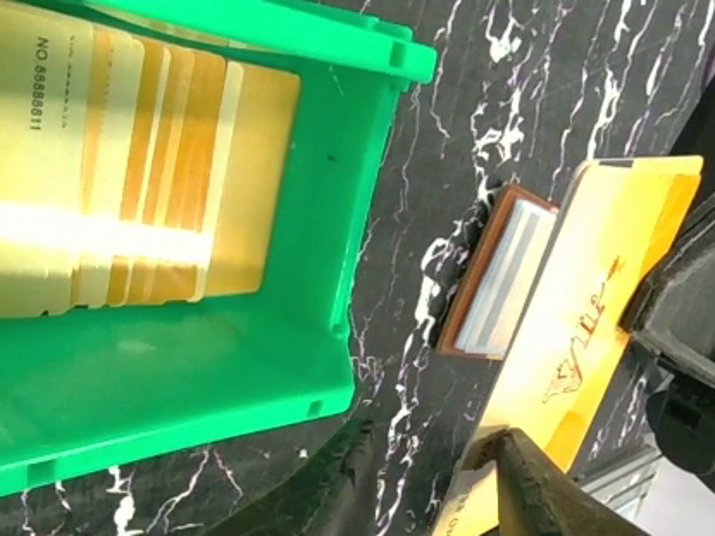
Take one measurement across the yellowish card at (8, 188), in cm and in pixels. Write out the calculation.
Actual size ≈ 8.6 cm
Opposite edges: (4, 315), (15, 3)
Size in the image = √((15 - 4)² + (315 - 3)²) = 312 px
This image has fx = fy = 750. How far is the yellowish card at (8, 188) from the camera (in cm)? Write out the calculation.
Distance from the camera = focal length × actual size / size in the image = 750 × 8.6 / 312 = 20.7 cm
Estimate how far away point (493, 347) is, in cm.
47.0
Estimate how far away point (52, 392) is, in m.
0.198
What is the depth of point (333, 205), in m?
0.277
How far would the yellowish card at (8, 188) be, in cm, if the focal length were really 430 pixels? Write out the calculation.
Distance from the camera = focal length × actual size / size in the image = 430 × 8.6 / 312 = 11.9 cm
